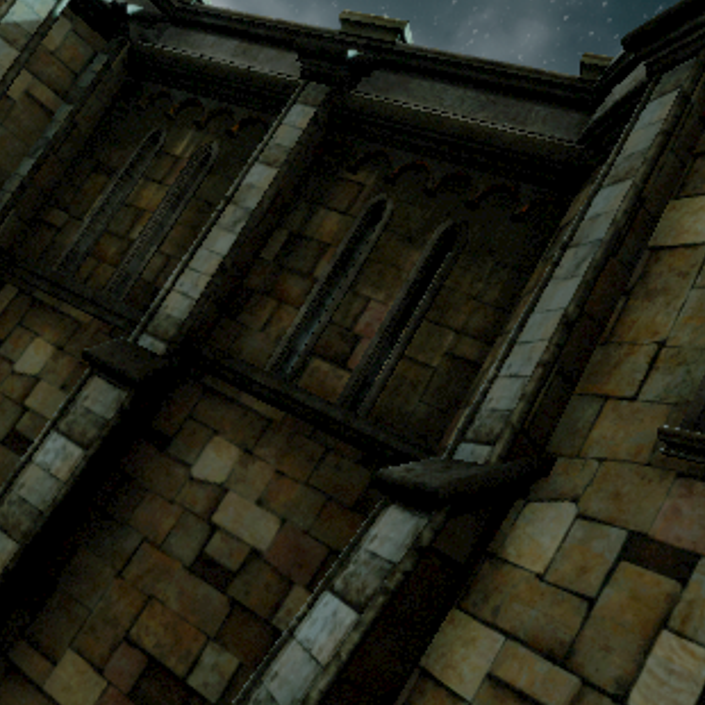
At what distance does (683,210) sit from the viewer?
567 centimetres

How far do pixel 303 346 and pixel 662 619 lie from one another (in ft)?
17.2

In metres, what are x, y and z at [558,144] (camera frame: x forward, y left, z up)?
(7.96, -2.13, 2.16)

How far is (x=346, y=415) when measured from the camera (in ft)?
24.3

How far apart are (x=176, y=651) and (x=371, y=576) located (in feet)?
9.58

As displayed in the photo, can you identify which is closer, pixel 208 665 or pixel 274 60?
pixel 208 665

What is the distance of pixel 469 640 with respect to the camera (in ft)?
15.1

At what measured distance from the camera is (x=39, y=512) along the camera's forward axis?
7196 millimetres

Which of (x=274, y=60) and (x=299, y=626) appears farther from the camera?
(x=274, y=60)

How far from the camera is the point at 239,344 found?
27.4ft

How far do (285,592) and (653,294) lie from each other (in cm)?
413

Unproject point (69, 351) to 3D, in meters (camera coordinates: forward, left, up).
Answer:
(8.87, 3.55, 0.00)

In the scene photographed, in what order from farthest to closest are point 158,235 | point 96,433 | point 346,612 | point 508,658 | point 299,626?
point 158,235, point 96,433, point 299,626, point 346,612, point 508,658

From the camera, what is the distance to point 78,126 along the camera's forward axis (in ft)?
33.9

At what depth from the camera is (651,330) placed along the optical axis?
5.18m

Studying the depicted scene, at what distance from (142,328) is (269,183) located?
7.47ft

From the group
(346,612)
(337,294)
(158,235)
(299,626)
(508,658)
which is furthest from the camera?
(158,235)

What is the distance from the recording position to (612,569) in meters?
4.25

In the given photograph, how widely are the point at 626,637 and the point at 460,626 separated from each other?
3.69 feet

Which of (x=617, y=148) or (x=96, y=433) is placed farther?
(x=96, y=433)

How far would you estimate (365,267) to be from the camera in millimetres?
8353

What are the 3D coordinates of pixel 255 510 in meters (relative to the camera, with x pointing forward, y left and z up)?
(7.28, 1.00, -1.63)

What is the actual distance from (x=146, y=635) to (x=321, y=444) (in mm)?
2557
